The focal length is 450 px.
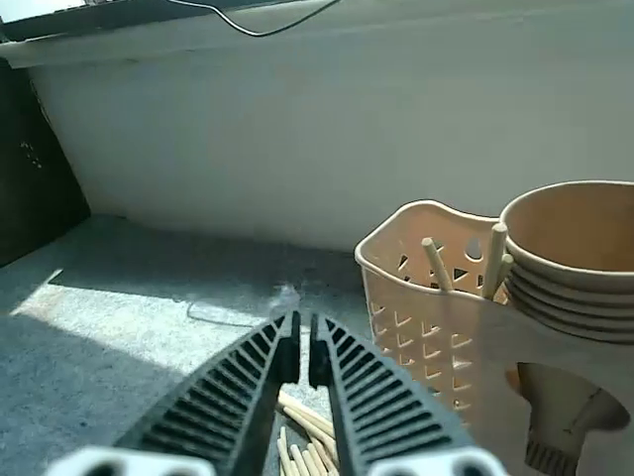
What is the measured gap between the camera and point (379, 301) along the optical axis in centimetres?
24.0

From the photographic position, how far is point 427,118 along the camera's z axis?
0.409 metres

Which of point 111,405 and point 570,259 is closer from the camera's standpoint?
point 570,259

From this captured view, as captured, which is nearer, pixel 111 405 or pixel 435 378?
pixel 435 378

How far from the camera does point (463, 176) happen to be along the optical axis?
425mm

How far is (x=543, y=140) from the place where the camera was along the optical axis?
0.378 meters

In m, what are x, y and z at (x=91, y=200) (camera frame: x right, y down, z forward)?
(-0.372, -0.059, 0.705)

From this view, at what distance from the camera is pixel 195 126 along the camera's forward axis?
0.533 meters

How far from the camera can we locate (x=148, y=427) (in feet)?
0.264

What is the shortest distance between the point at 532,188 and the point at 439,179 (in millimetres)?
83

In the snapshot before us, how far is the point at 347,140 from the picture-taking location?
1.497 ft

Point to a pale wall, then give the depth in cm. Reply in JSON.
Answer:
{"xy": [348, 129], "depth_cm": 44.9}

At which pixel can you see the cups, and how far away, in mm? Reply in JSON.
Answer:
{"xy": [575, 248], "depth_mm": 212}

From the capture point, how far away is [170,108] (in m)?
0.534

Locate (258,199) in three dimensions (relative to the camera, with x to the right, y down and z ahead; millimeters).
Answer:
(-88, -48, 555)

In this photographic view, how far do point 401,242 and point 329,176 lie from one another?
0.764ft

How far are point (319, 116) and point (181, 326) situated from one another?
257 mm

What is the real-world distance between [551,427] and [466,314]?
0.233ft

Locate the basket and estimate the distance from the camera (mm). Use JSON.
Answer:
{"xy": [416, 297], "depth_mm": 217}

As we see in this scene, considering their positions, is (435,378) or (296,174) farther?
(296,174)
